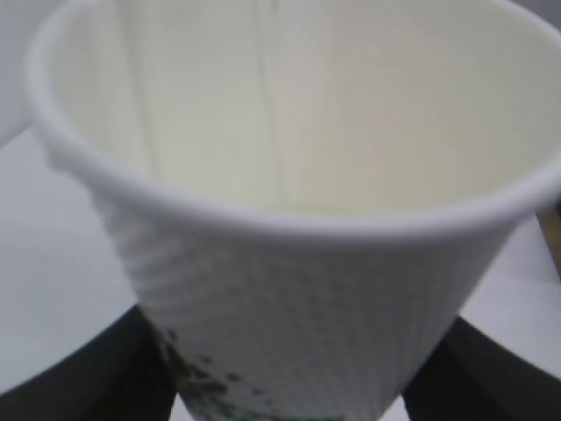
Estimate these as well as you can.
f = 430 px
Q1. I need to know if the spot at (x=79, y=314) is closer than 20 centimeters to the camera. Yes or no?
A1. no

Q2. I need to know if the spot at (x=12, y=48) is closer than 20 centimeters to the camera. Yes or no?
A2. no

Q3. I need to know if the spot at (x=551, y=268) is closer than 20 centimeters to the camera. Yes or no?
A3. no

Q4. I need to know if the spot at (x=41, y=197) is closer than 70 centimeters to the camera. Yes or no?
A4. yes

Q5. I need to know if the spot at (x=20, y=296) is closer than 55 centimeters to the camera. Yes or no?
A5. yes

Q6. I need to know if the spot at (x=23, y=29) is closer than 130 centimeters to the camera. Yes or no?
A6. yes

